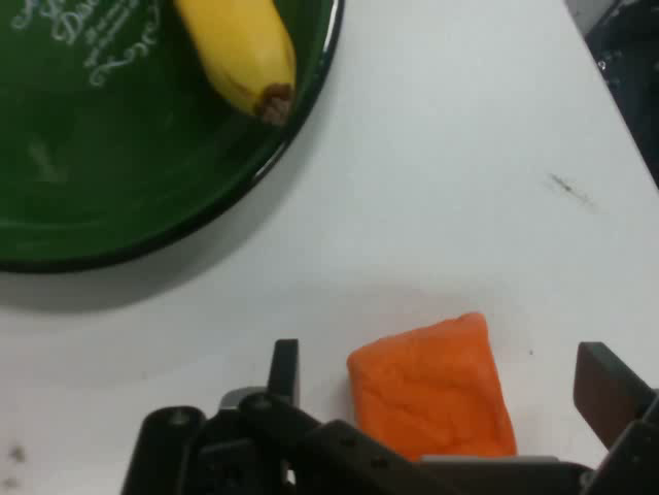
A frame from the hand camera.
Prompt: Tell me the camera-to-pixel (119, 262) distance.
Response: About 24.2 cm

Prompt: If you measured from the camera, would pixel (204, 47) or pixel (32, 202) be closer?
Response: Pixel (204, 47)

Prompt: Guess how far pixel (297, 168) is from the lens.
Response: About 26.1 cm

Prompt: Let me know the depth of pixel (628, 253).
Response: About 25.1 cm

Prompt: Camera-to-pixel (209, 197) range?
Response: About 24.1 cm

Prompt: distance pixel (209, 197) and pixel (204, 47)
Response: About 5.5 cm

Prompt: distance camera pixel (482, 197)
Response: About 25.6 cm

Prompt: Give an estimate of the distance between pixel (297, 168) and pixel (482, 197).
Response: About 7.8 cm

